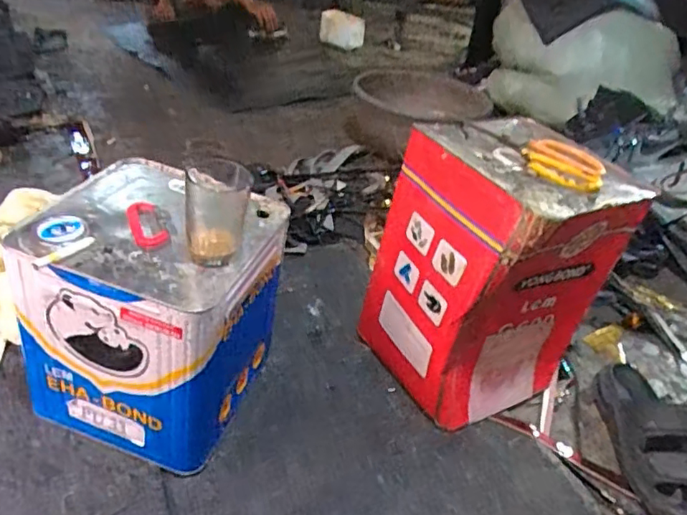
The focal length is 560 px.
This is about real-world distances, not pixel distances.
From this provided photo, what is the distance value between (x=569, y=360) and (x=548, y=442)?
0.190 meters

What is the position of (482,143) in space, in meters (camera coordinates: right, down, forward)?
(0.185, -0.153, 0.752)

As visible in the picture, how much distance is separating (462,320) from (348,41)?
1780 mm

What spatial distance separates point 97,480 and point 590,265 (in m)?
0.654

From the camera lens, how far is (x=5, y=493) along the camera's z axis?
614 mm

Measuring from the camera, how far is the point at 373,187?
1.268 meters

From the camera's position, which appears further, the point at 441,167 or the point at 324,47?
the point at 324,47

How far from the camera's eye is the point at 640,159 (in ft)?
4.182

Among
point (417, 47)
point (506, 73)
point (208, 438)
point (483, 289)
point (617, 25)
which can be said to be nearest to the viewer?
point (483, 289)

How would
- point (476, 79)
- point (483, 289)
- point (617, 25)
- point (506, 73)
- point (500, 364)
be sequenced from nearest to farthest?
point (483, 289) < point (500, 364) < point (617, 25) < point (506, 73) < point (476, 79)

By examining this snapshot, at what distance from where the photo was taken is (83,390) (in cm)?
64.3

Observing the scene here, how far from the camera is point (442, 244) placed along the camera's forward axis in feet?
2.228

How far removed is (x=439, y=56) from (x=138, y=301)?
2116 millimetres

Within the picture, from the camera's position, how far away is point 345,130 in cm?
158.7

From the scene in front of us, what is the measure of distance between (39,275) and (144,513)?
287 mm

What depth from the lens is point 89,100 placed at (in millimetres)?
1625

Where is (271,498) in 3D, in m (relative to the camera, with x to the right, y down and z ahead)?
(-0.086, 0.286, 0.669)

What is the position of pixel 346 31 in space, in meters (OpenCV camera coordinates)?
(0.010, -0.856, 2.140)

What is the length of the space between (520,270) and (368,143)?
85.6 centimetres

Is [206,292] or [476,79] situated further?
[476,79]

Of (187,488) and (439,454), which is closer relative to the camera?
(187,488)

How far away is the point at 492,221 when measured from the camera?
63.1 centimetres

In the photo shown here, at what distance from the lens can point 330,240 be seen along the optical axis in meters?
1.120
